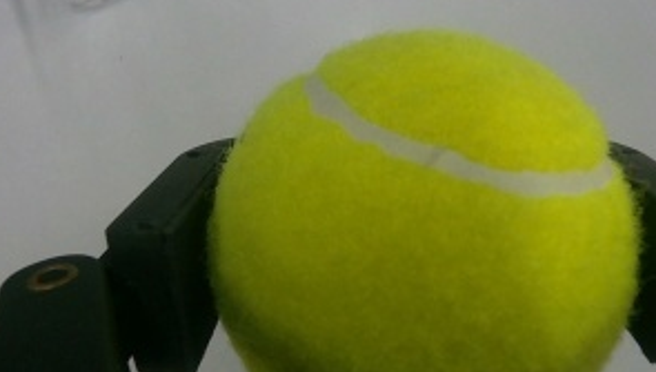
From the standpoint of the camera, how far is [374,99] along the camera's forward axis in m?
0.068

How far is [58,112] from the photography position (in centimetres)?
21.7

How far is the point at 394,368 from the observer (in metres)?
0.060

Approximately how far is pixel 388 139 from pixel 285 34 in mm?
153

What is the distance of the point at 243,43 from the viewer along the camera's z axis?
207 millimetres

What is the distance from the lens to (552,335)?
60mm

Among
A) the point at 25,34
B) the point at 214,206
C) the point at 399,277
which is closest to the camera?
the point at 399,277

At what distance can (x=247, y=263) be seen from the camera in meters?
0.070

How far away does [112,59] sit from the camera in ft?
0.710

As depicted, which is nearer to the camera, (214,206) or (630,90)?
(214,206)

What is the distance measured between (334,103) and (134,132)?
0.162 meters

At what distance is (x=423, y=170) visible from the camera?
0.063 m

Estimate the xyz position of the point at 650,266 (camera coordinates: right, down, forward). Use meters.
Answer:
(0.054, 0.013, 0.076)

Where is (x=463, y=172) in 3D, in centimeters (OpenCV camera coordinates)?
(1.8, -0.2, 6.2)

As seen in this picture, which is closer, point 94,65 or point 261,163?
point 261,163

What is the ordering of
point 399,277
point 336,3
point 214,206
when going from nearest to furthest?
point 399,277, point 214,206, point 336,3

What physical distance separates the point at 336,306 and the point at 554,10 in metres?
0.176

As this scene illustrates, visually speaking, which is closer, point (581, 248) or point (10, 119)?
point (581, 248)

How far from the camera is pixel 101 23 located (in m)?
0.220

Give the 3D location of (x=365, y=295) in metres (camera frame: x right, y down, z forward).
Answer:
(0.005, 0.014, 0.061)

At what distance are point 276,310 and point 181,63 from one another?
169 mm

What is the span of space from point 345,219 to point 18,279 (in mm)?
49

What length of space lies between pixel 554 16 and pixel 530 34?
0.012 m
